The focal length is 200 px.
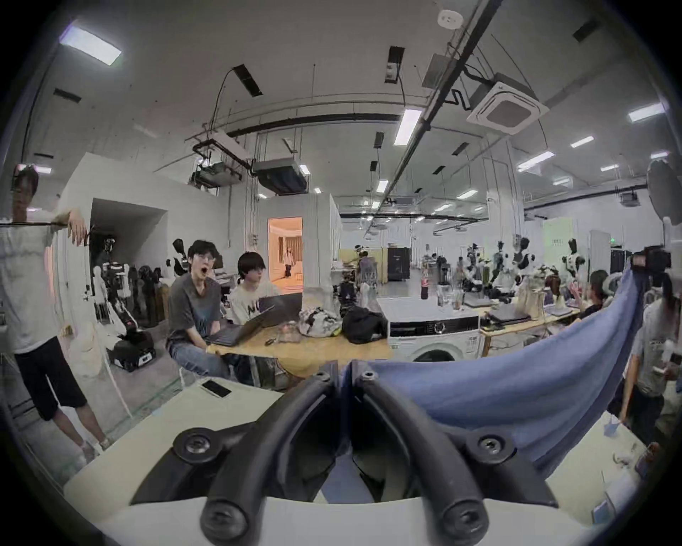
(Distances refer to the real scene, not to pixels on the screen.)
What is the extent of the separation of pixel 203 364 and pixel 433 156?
8898 millimetres

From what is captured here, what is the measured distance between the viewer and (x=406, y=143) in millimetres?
3341

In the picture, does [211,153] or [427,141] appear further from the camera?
[427,141]

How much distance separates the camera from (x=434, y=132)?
197.78 inches

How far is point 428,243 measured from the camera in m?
7.74

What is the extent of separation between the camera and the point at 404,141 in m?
3.28

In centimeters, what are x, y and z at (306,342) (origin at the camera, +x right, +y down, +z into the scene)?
(-19.4, 37.8, 106.4)

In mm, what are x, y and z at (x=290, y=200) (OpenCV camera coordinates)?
(-1557, -2228, 5775)

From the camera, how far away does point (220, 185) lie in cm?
481.0

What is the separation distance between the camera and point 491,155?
4588 millimetres

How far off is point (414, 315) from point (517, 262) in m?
3.65

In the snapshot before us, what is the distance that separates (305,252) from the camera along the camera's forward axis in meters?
5.92

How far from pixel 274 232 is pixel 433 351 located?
19.467 feet

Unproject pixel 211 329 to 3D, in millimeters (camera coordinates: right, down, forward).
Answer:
(-936, 401, 1229)

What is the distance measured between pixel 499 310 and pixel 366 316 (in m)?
1.06

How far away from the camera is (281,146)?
6.03 metres

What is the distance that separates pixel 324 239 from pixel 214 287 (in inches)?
187.58

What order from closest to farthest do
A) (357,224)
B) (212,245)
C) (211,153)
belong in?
(212,245)
(211,153)
(357,224)

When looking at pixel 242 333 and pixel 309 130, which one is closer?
pixel 242 333

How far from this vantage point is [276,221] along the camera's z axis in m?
5.91

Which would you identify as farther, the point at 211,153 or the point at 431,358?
the point at 211,153

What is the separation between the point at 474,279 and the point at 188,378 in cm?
695.7

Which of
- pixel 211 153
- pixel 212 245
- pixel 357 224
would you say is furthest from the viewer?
pixel 357 224
